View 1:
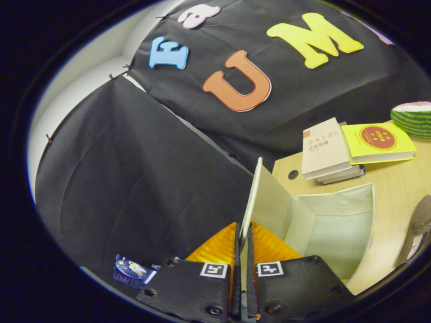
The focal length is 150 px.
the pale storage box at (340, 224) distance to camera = 26.3cm
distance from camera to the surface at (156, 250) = 69.0cm
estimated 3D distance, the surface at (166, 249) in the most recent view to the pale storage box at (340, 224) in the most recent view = 90.1cm
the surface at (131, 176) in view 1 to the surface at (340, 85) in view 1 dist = 115.9cm
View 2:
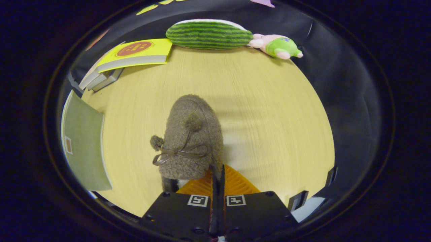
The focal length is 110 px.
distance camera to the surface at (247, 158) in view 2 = 18.1cm
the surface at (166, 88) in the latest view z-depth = 22.1cm
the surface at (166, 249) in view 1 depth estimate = 71.5cm
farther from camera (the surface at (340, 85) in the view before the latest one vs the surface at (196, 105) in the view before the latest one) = The surface at (196, 105) in the view before the latest one
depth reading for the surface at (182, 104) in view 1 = 85.8cm
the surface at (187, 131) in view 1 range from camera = 91.4cm
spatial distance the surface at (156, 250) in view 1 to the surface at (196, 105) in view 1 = 103.2cm
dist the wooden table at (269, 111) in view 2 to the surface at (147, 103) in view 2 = 27.0cm
